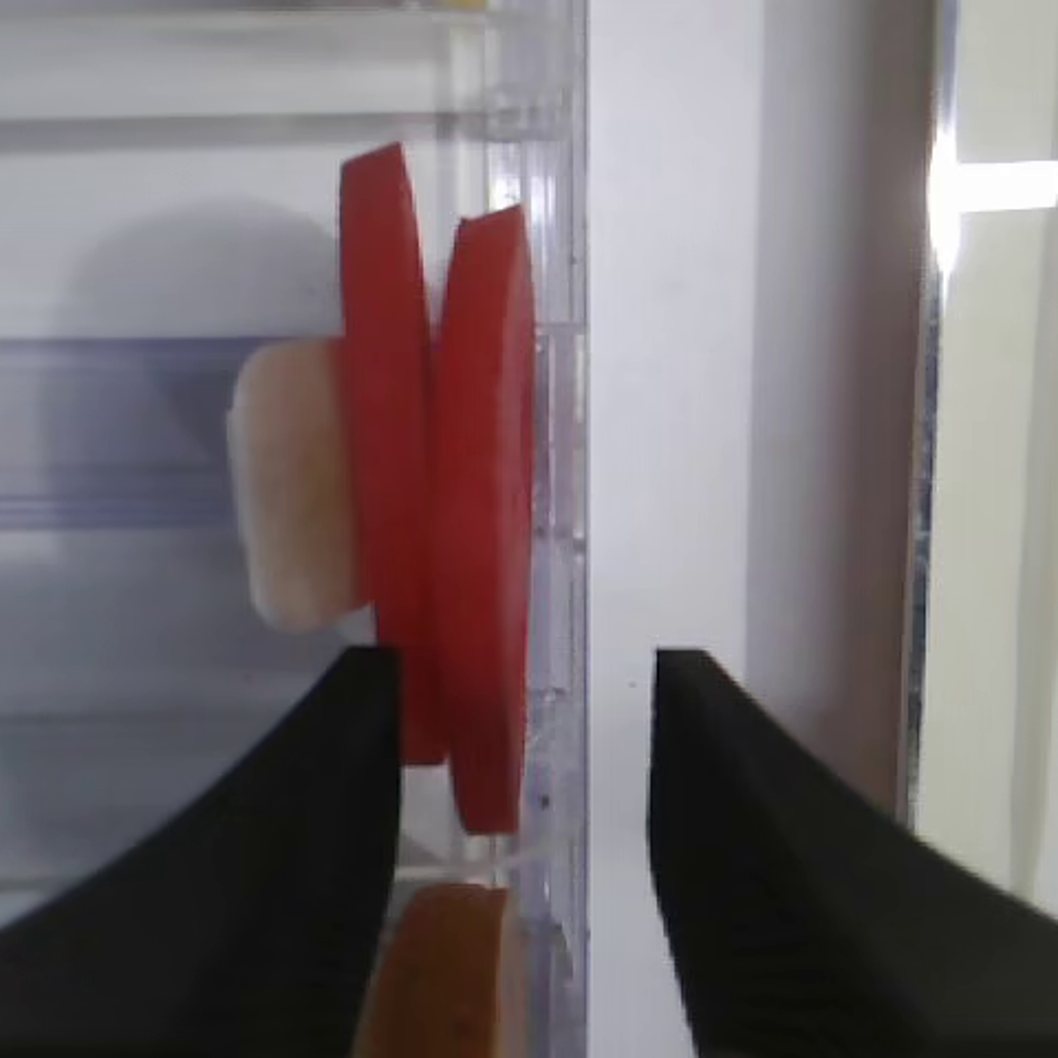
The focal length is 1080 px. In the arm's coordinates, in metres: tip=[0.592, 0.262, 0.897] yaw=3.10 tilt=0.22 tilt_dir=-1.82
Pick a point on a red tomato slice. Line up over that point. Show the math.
Red tomato slice: pixel (483, 386)
Going straight down, the gripper lands at: (531, 727)
Gap right in the picture: about -0.005 m
Gap up in the picture: about 0.039 m
Picture right, in the arm's axes = (cos(yaw), sin(yaw)) = (cos(3.10), sin(3.10)) = (-0.999, 0.042)
Picture up, in the arm's axes = (-sin(yaw), cos(yaw)) = (-0.042, -0.999)
Move = gap right * picture right + gap up * picture up = -0.005 * (-0.999, 0.042) + 0.039 * (-0.042, -0.999) = (0.003, -0.039) m
New position = tip + move = (0.592, 0.262) + (0.003, -0.039) = (0.595, 0.223) m
Distance to move = sqrt(0.003^2 + (-0.039)^2) = 0.039 m
Lined up before the move (within 0.02 m)? 0.039 >= 0.02, so no
